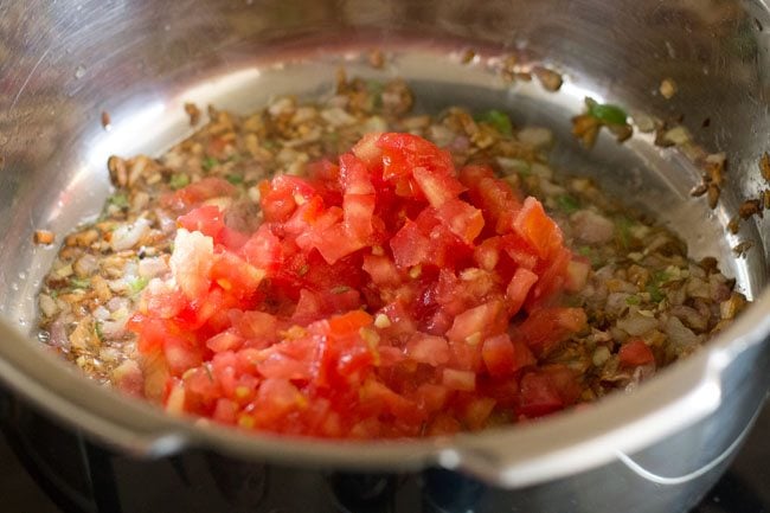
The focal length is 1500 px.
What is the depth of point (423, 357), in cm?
28.9
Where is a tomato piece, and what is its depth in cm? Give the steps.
Position in the image: (411, 155)
Opposite edges: (377, 146), (451, 161)
Size in pixels = sqrt((451 - 377)^2 + (161 - 146)^2) = 76 px
Real size ≈ 1.6 cm
Depth = focal length * real size / size in pixels = 1500 * 1.6 / 76 = 31.6 cm
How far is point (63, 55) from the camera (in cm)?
34.1
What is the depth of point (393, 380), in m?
0.289
